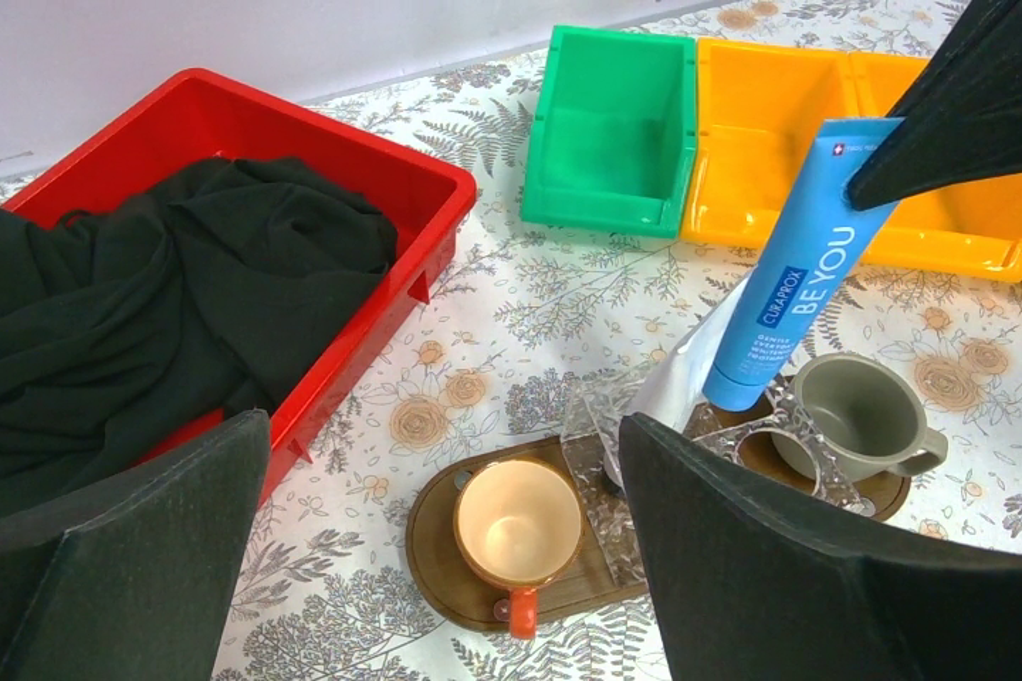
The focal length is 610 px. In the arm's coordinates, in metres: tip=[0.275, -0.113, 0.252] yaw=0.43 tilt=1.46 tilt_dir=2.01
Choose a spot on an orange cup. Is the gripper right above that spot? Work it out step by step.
Orange cup: pixel (520, 514)
Where the gripper would land: (468, 602)
Offset right in the picture ≈ 0.027 m
Offset up in the picture ≈ 0.033 m
Picture right, in the arm's axes = (cos(yaw), sin(yaw)) = (cos(0.43), sin(0.43)) = (0.909, 0.417)
Picture up, in the arm's axes = (-sin(yaw), cos(yaw)) = (-0.417, 0.909)
Move = offset right * picture right + offset up * picture up = 0.027 * (0.909, 0.417) + 0.033 * (-0.417, 0.909) = (0.011, 0.041) m
Target = tip + move = (0.275, -0.113) + (0.011, 0.041) = (0.286, -0.072) m
Length of the move = sqrt(0.011^2 + 0.041^2) = 0.042 m
Lined up (within 0.02 m)? 0.042 >= 0.02, so no
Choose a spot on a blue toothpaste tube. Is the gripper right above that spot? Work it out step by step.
Blue toothpaste tube: pixel (821, 237)
Where the gripper would land: (468, 602)
Offset right in the picture ≈ 0.133 m
Offset up in the picture ≈ 0.088 m
Picture right, in the arm's axes = (cos(yaw), sin(yaw)) = (cos(0.43), sin(0.43)) = (0.909, 0.417)
Picture up, in the arm's axes = (-sin(yaw), cos(yaw)) = (-0.417, 0.909)
Move = offset right * picture right + offset up * picture up = 0.133 * (0.909, 0.417) + 0.088 * (-0.417, 0.909) = (0.084, 0.135) m
Target = tip + move = (0.275, -0.113) + (0.084, 0.135) = (0.359, 0.022) m
Length of the move = sqrt(0.084^2 + 0.135^2) = 0.159 m
Lined up (within 0.02 m)? 0.159 >= 0.02, so no
